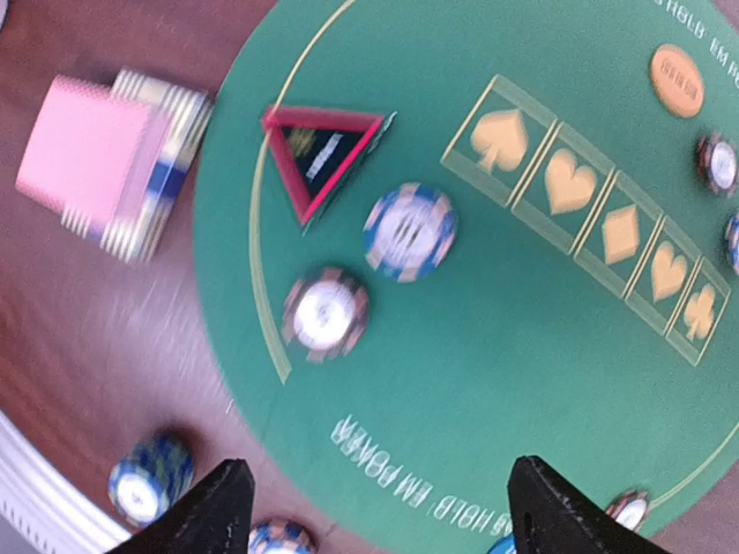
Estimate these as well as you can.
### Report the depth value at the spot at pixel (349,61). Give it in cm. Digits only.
19.1

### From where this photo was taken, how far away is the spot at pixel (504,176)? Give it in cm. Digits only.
19.5

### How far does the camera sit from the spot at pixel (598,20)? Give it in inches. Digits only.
7.4

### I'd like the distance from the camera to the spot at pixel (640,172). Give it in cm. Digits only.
19.5

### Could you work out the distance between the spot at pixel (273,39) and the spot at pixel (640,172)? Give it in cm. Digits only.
23.0

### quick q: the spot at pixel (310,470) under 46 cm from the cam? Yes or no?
yes

